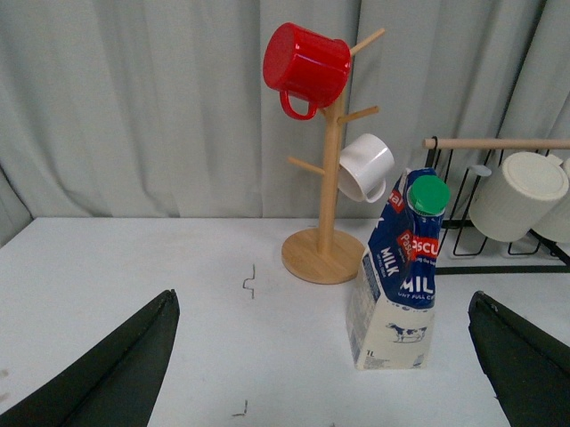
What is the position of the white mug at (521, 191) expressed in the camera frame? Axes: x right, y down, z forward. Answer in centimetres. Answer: (26.9, -3.1, 40.1)
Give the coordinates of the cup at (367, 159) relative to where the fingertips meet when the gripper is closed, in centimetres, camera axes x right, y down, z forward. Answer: (9.5, -9.6, 34.6)
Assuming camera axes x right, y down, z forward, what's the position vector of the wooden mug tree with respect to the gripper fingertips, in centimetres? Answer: (4.7, 3.1, 40.7)
